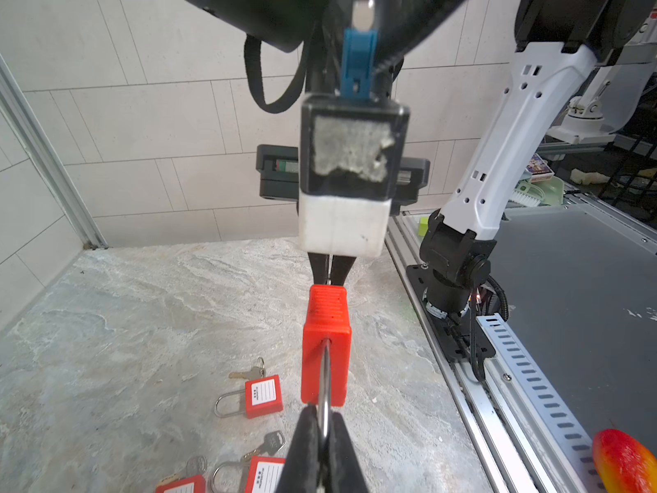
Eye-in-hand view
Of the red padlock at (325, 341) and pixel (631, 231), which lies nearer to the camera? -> the red padlock at (325, 341)
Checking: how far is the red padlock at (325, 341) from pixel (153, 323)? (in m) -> around 0.471 m
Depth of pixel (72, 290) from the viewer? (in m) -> around 0.526 m
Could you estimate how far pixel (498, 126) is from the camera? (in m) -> around 0.335 m
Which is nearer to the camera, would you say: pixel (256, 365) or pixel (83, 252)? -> pixel (256, 365)
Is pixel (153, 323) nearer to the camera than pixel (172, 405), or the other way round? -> pixel (172, 405)
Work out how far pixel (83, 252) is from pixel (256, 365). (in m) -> around 0.555 m
